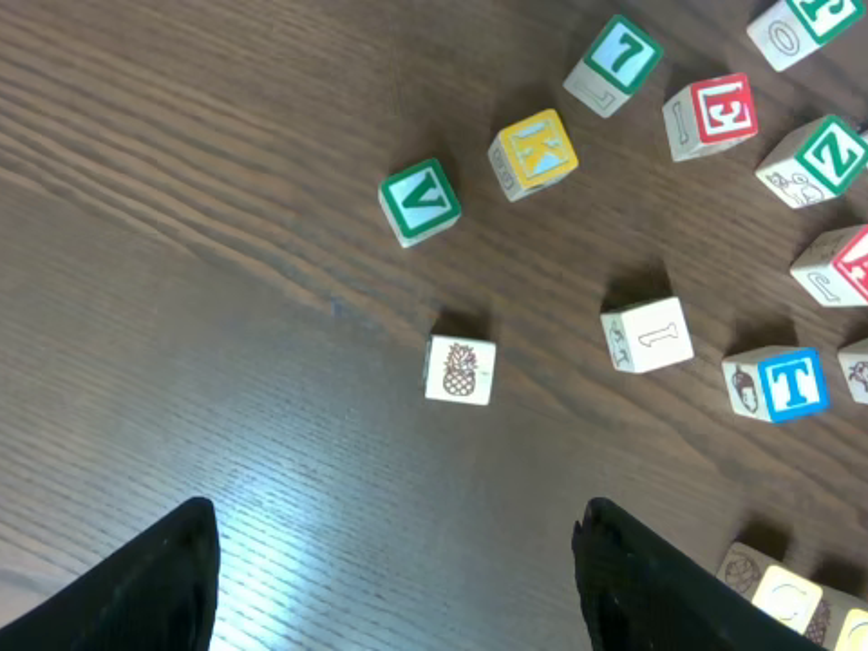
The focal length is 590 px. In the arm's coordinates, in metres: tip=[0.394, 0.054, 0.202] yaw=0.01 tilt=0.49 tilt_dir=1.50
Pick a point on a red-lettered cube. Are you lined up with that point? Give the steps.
Red-lettered cube: at (707, 114)
Going straight down, the gripper lands at: (371, 402)
Gap right in the picture ≈ 0.158 m
Gap up in the picture ≈ 0.141 m
Picture right, in the arm's axes = (cos(yaw), sin(yaw)) = (cos(0.01), sin(0.01)) = (1.000, 0.010)
Picture up, in the arm's axes = (-sin(yaw), cos(yaw)) = (-0.010, 1.000)
Move = gap right * picture right + gap up * picture up = 0.158 * (1.000, 0.010) + 0.141 * (-0.010, 1.000) = (0.157, 0.143) m
Target = tip + move = (0.394, 0.054) + (0.157, 0.143) = (0.551, 0.197) m
Length of the move = sqrt(0.157^2 + 0.143^2) = 0.212 m
Lined up (within 0.02 m)? 0.212 >= 0.02, so no
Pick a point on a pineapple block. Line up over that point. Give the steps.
Pineapple block: at (458, 364)
Going straight down, the gripper lands at: (371, 402)
Gap right in the picture ≈ 0.040 m
Gap up in the picture ≈ 0.022 m
Picture right, in the arm's axes = (cos(yaw), sin(yaw)) = (cos(0.01), sin(0.01)) = (1.000, 0.010)
Picture up, in the arm's axes = (-sin(yaw), cos(yaw)) = (-0.010, 1.000)
Move = gap right * picture right + gap up * picture up = 0.040 * (1.000, 0.010) + 0.022 * (-0.010, 1.000) = (0.040, 0.022) m
Target = tip + move = (0.394, 0.054) + (0.040, 0.022) = (0.434, 0.076) m
Length of the move = sqrt(0.040^2 + 0.022^2) = 0.046 m
Lined up before the move (within 0.02 m)? 0.046 >= 0.02, so no
